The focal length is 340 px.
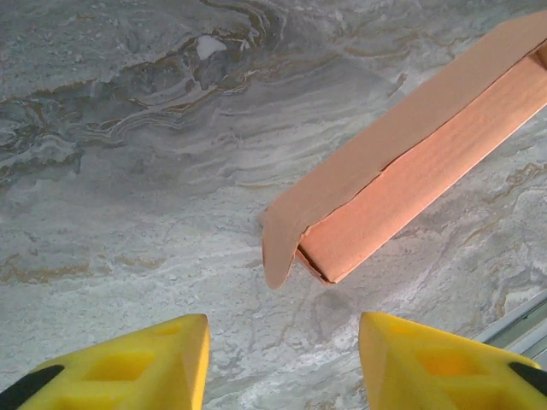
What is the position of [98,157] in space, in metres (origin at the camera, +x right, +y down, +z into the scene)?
(-0.131, -0.035, 0.243)

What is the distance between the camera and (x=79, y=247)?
238 mm

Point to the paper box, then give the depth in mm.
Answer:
(427,162), 143 mm

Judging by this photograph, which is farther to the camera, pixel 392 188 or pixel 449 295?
pixel 449 295

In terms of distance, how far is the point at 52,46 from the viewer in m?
0.247

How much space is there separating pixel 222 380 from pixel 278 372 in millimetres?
40

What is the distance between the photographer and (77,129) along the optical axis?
244mm

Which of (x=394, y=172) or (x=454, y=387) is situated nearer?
(x=454, y=387)

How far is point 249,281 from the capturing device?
0.244 metres

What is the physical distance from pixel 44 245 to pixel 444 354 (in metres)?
0.262

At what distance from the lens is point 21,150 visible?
240mm

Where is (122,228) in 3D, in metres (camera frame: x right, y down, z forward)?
(-0.112, 0.017, 0.241)

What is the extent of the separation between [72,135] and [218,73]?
117mm

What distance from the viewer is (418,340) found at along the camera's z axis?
0.234ft

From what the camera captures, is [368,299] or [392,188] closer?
[392,188]

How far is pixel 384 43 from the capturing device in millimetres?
264

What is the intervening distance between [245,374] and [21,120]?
9.68 inches

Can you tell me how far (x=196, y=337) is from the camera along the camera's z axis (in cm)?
8.1
